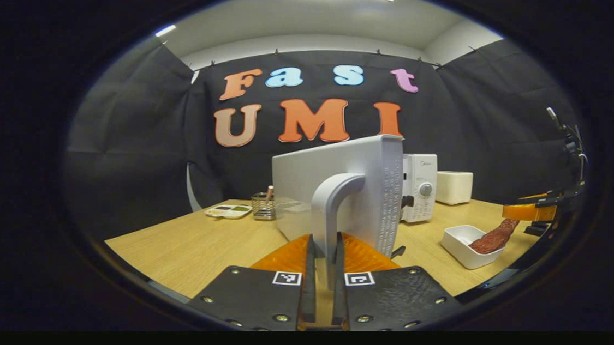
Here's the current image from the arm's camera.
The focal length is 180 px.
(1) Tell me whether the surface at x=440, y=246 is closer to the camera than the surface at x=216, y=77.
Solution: Yes.
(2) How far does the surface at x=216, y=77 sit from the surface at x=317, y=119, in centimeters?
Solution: 84.9
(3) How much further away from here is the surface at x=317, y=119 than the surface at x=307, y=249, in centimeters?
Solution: 78.4
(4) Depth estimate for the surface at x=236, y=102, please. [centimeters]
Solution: 95.2
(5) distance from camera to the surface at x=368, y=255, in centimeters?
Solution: 9.8
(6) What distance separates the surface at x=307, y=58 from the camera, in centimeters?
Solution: 94.5
